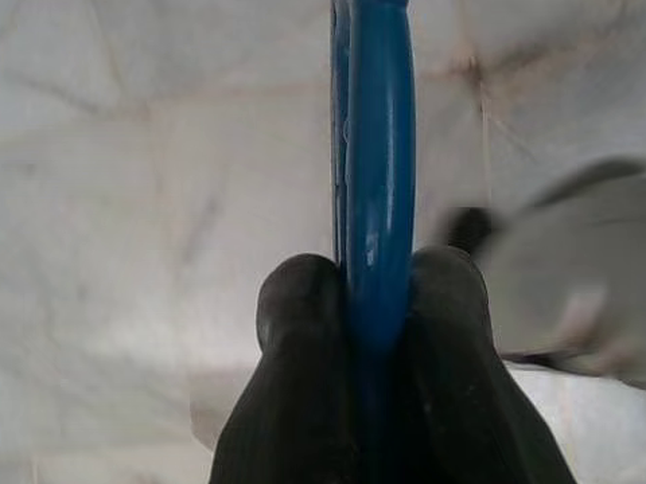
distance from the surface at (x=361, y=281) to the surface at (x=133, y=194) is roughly 60.3 centimeters
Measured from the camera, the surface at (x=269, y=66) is 58.9 centimeters away.
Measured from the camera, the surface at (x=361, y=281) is 7.3 centimeters away.
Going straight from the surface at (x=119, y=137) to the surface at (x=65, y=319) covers 23.1 centimeters.
